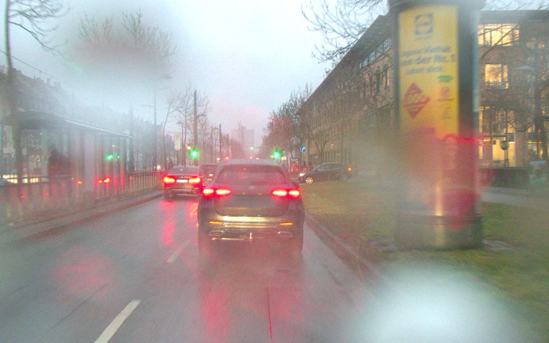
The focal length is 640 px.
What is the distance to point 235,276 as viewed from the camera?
33.3 feet

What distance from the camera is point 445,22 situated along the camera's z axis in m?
10.8

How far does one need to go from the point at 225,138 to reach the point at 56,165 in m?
10.0

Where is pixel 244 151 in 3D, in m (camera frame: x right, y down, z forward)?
(-0.48, -0.32, 10.30)

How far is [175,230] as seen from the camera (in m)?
10.1

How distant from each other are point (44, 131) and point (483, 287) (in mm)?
14525

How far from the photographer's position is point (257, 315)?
10078 mm

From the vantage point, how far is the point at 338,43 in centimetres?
2016

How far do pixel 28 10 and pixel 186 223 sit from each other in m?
8.11

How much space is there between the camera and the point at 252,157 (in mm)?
10441

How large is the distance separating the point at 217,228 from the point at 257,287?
1113mm

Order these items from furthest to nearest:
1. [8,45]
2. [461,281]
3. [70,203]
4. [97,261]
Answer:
[70,203]
[8,45]
[97,261]
[461,281]

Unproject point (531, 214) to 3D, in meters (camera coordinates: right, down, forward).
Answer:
(6.03, 0.97, 15.03)

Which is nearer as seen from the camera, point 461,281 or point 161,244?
point 461,281

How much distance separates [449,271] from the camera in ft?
27.0

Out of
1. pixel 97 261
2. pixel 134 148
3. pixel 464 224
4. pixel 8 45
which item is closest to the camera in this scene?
pixel 97 261

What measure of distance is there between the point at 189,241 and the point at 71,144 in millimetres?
9413

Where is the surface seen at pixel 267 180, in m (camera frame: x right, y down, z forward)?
(-0.13, 0.14, 10.31)

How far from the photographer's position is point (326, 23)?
19.8 metres

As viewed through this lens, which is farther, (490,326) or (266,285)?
(266,285)

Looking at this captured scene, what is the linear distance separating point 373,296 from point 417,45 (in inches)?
194

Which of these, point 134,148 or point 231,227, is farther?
point 134,148

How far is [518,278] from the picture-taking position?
7177mm
